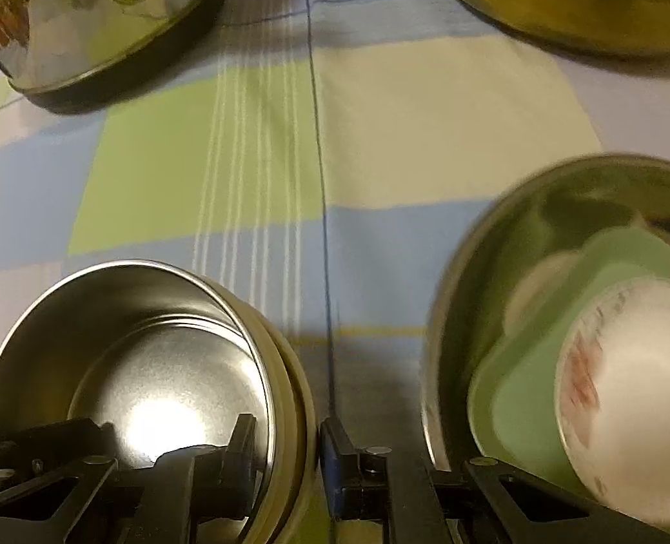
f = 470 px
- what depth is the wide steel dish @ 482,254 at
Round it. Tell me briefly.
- 19cm or so.
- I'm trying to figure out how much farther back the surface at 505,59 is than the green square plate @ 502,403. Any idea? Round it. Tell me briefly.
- It's 10cm farther away.
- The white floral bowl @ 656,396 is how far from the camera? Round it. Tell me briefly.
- Roughly 17cm.
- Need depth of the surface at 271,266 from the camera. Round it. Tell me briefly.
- That's 25cm.
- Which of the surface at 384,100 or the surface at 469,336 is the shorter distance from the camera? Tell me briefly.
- The surface at 469,336 is closer to the camera.
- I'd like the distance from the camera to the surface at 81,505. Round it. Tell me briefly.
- Around 6cm.
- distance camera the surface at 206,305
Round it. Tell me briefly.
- It's roughly 15cm from the lens.
